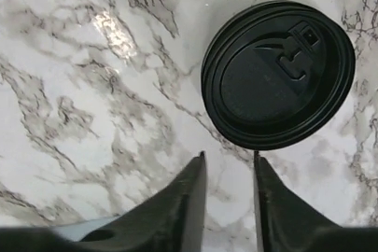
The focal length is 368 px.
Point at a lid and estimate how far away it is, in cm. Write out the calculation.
Position in the image: (277, 74)
Endpoints: (218, 130), (330, 18)
Apparent size = sqrt((330 - 218)**2 + (130 - 18)**2) = 158 px
Actual size ~ 9.0 cm
Distance = focal length * actual size / apparent size = 368 * 9.0 / 158 = 21.0 cm
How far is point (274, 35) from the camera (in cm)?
20.6
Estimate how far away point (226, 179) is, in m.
0.29
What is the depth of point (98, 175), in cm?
26.5
